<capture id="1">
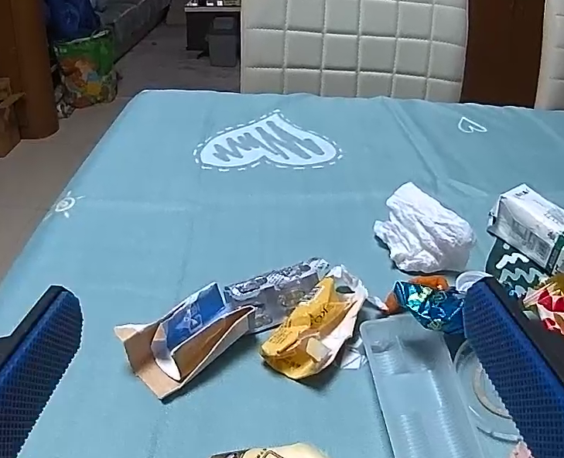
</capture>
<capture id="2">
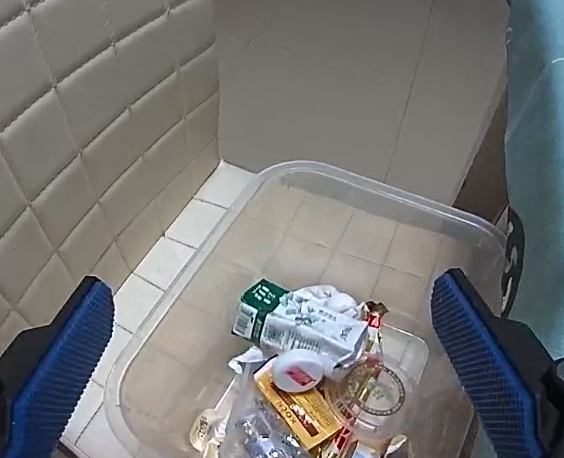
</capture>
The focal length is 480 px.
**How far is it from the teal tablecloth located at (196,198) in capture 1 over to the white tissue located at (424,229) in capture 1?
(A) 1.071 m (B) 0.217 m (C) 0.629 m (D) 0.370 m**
B

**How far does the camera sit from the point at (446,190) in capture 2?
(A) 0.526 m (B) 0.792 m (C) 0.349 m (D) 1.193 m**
D

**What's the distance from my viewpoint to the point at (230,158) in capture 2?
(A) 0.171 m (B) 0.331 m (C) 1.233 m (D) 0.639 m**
C

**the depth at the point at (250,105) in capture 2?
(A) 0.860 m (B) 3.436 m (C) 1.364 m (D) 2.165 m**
C

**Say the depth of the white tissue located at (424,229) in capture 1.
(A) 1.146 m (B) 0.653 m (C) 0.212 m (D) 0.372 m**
D

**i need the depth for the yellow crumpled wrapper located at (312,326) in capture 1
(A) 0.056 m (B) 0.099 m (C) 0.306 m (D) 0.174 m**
C

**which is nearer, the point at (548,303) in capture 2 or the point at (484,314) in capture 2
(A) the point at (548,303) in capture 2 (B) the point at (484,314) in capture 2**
B

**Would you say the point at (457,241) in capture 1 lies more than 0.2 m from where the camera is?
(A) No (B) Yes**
B

